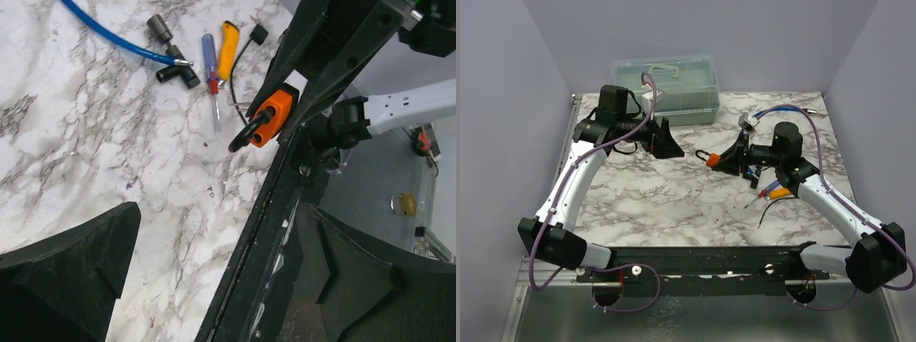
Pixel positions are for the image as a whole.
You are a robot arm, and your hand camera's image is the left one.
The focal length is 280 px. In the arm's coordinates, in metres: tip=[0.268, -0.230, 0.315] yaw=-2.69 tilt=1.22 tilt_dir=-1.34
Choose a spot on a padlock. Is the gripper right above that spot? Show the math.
Padlock: pixel (270, 118)
Where the gripper would land: (117, 238)
Offset right in the image ≈ 0.048 m
Offset up in the image ≈ 0.072 m
Image right, in the arm's axes = (cos(yaw), sin(yaw)) = (cos(-2.69), sin(-2.69)) = (-0.900, -0.436)
Image up, in the arm's axes = (-sin(yaw), cos(yaw)) = (0.436, -0.900)
Move = offset right · image right + offset up · image up = 0.048 · (-0.900, -0.436) + 0.072 · (0.436, -0.900) = (-0.012, -0.086) m
New position = tip + move = (0.268, -0.230) + (-0.012, -0.086) = (0.256, -0.316) m
Length of the move = √((-0.012)² + (-0.086)²) = 0.087 m
Lined up (within 0.02 m)? 0.087 ≥ 0.02, so no
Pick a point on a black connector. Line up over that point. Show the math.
Black connector: pixel (187, 76)
Where the gripper would land: (117, 238)
Offset right in the image ≈ 0.079 m
Offset up in the image ≈ 0.274 m
Image right, in the arm's axes = (cos(yaw), sin(yaw)) = (cos(-2.69), sin(-2.69)) = (-0.900, -0.436)
Image up, in the arm's axes = (-sin(yaw), cos(yaw)) = (0.436, -0.900)
Move = offset right · image right + offset up · image up = 0.079 · (-0.900, -0.436) + 0.274 · (0.436, -0.900) = (0.048, -0.281) m
New position = tip + move = (0.268, -0.230) + (0.048, -0.281) = (0.316, -0.511) m
Length of the move = √(0.048² + (-0.281)²) = 0.285 m
Lined up before moving (within 0.02 m)? 0.285 ≥ 0.02, so no
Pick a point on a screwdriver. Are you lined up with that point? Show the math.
Screwdriver: pixel (210, 64)
Where the gripper would land: (117, 238)
Offset right in the image ≈ 0.125 m
Offset up in the image ≈ 0.319 m
Image right, in the arm's axes = (cos(yaw), sin(yaw)) = (cos(-2.69), sin(-2.69)) = (-0.900, -0.436)
Image up, in the arm's axes = (-sin(yaw), cos(yaw)) = (0.436, -0.900)
Move = offset right · image right + offset up · image up = 0.125 · (-0.900, -0.436) + 0.319 · (0.436, -0.900) = (0.027, -0.342) m
New position = tip + move = (0.268, -0.230) + (0.027, -0.342) = (0.295, -0.572) m
Length of the move = √(0.027² + (-0.342)²) = 0.343 m
Lined up (within 0.02 m)? 0.343 ≥ 0.02, so no
